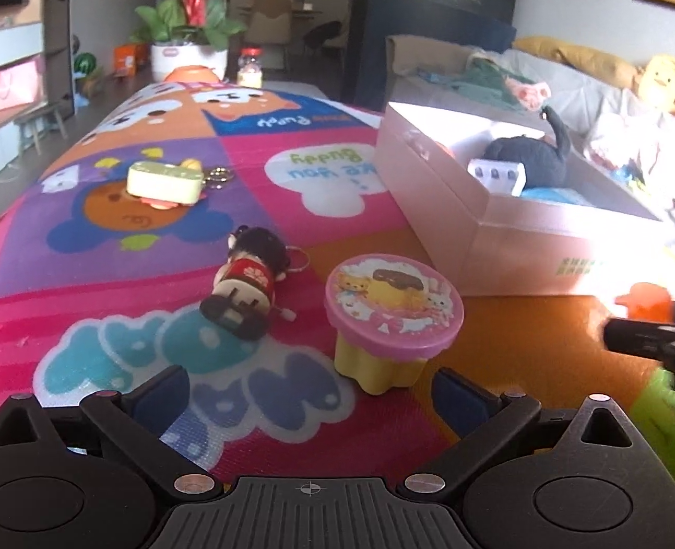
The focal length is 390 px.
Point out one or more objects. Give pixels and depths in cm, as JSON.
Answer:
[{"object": "pink-lidded yellow cup", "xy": [390, 320], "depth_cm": 13.8}, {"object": "small doll keychain", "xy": [248, 287], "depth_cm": 16.9}, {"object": "bright play mat", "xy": [255, 182], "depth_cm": 31.0}, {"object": "pale green case", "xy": [164, 182], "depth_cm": 24.4}]

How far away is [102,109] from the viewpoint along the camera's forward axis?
223.9 centimetres

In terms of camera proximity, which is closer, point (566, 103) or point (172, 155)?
point (172, 155)

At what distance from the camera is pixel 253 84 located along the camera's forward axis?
1.131m

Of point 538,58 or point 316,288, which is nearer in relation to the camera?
point 316,288

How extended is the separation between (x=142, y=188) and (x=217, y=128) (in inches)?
6.50

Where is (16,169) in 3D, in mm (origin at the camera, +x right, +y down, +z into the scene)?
(-1578, -530, 1397)

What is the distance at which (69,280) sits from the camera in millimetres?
178

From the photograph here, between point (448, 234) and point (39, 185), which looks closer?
point (448, 234)

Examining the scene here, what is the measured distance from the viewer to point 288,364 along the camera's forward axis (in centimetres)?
16.9

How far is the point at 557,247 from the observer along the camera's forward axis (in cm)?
21.3

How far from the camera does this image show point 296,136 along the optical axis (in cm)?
39.6

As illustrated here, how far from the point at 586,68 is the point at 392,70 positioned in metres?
0.989

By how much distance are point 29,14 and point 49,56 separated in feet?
1.343

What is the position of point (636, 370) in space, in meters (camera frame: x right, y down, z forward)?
(0.196, 0.061, 0.193)

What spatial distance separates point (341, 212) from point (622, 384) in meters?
0.229

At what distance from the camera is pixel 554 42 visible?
57.45 inches

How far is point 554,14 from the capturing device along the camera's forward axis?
158.8cm
